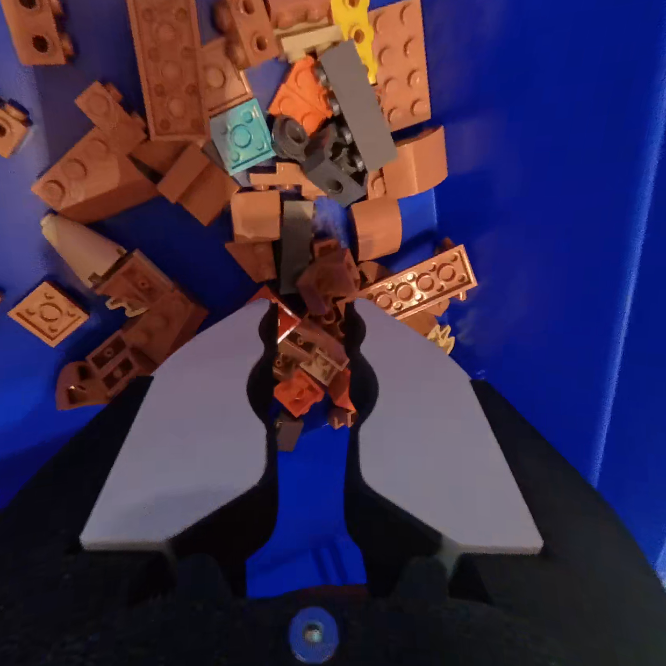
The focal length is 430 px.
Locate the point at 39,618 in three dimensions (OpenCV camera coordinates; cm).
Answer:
(-3.7, 3.6, 5.2)

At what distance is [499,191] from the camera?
0.128 metres

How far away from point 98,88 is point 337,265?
8.1 cm

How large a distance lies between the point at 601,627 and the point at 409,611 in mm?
25

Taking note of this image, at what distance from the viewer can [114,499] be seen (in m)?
0.066

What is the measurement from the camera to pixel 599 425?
13.1 cm

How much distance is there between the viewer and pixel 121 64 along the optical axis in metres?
0.111

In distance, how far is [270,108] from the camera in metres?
0.124

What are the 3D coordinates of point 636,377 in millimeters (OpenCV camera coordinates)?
(75, 11, 112)

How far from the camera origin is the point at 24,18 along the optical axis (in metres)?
0.095

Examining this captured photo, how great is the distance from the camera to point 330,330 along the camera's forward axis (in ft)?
0.537

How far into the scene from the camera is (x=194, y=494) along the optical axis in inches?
2.69

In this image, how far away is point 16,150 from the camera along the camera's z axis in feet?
0.365

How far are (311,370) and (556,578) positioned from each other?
0.389ft

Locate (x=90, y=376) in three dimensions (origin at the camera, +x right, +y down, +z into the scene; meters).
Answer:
(-0.083, 0.014, 0.142)
